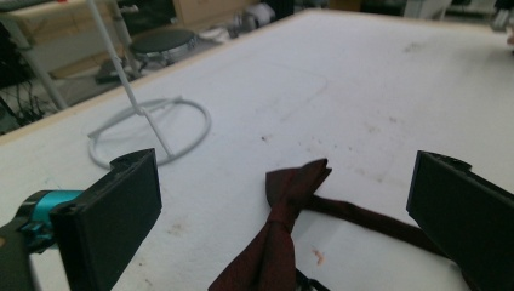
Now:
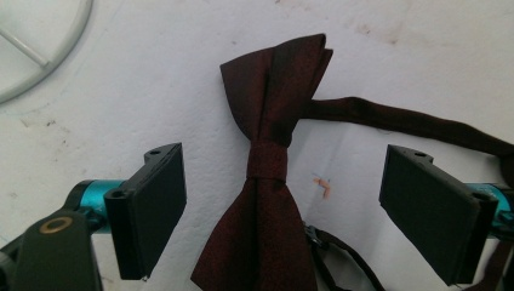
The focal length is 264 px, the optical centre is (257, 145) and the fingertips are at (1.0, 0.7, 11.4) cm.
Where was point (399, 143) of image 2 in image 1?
[379, 240]
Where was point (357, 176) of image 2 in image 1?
[344, 254]
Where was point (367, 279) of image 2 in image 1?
out of view
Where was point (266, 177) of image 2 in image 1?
[278, 222]
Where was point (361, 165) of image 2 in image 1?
[349, 248]
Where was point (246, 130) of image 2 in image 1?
[272, 200]
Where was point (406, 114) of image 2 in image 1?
[383, 218]
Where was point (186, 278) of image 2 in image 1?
out of view
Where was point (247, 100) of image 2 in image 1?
[277, 186]
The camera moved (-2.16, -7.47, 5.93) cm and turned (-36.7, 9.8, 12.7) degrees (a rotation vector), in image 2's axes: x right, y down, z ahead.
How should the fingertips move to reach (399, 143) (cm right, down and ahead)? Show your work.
Same point in image 1: (379, 240)
Lens distortion: small
With the camera's turn undone = (379, 240) rotated by (36.7, -9.8, -12.7) degrees = (326, 42)
Parallax in y = 42 - 143 = -101 px
Pixels from centre = 42 - 145 = -103 px
Depth = (focal length * move down - pixels from centre * move ahead) / parallax = (264 * (-7.47) - (-103) * 5.93) / (-101) = (-1972.08 - (-610.79)) / (-101) = -1361.29 / (-101) = 13.5 cm
Right of the camera = (x - centre x) * depth / focal length = (399 - 257) * 13.5 / 264 = 7.3 cm
Down from the camera = (y - centre y) * depth / focal length = (143 - 145) * 13.5 / 264 = -0.1 cm
Offset = (right, down, depth) - fingertips = (7.3, -0.1, 13.5) - (1.0, 0.7, 11.4) = (6.3, -0.8, 2.1) cm
Between the fingers? no
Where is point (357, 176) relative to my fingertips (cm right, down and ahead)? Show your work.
Same point in image 1: (344, 254)
Lens distortion: small
With the camera's turn undone = (344, 254) rotated by (36.7, -9.8, -12.7) degrees = (295, 63)
Parallax in y = 63 - 176 = -113 px
Pixels from centre = 63 - 145 = -82 px
Depth = (focal length * move down - pixels from centre * move ahead) / parallax = (264 * (-7.47) - (-82) * 5.93) / (-113) = (-1972.08 - (-486.26)) / (-113) = -1485.82 / (-113) = 13.1 cm
Right of the camera = (x - centre x) * depth / focal length = (357 - 257) * 13.1 / 264 = 5.0 cm
Down from the camera = (y - centre y) * depth / focal length = (176 - 145) * 13.1 / 264 = 1.5 cm
Offset = (right, down, depth) - fingertips = (5.0, 1.5, 13.1) - (1.0, 0.7, 11.4) = (4.0, 0.8, 1.7) cm
Between the fingers? maybe
